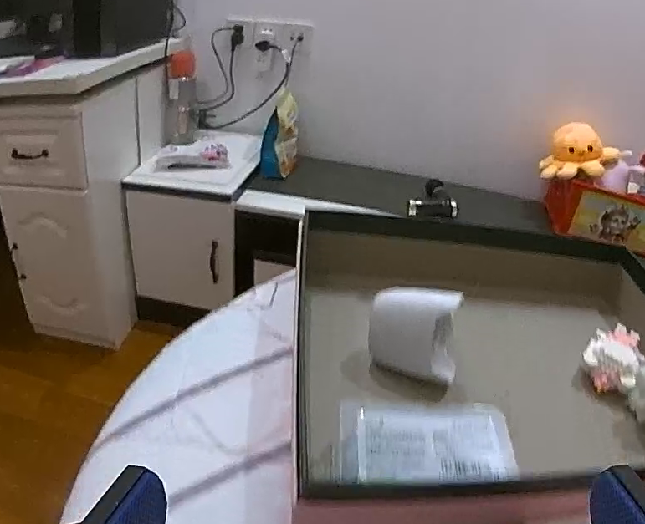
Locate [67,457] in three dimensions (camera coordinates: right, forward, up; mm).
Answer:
(-578, 985, -413)

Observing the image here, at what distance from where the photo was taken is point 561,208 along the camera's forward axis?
4.027 ft

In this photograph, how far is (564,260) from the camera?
15.40 inches

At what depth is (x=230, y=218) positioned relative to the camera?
1189 mm

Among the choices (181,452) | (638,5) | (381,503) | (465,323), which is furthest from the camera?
(638,5)

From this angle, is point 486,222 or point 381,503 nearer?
point 381,503

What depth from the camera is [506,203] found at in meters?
1.344

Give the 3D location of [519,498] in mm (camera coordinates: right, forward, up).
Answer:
(83, 189, -99)

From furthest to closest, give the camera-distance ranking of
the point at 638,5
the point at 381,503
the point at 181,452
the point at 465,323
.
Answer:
the point at 638,5 > the point at 465,323 > the point at 181,452 > the point at 381,503

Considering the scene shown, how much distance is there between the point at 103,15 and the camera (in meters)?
1.035

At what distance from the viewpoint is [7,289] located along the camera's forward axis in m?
1.459

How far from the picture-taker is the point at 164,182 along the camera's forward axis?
46.35 inches

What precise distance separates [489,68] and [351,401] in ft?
3.981

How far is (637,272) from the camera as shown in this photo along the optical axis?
0.366 meters

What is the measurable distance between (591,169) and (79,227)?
122.3 centimetres

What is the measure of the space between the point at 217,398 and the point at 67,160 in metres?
0.927

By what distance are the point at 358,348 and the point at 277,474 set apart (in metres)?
0.109

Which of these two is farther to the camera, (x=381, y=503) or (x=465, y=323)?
(x=465, y=323)

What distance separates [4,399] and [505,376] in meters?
1.242

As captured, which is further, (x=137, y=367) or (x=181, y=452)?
(x=137, y=367)

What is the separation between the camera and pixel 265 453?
0.254m

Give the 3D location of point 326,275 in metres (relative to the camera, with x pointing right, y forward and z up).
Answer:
(0.003, 0.383, -0.010)

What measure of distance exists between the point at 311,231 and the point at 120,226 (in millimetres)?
989
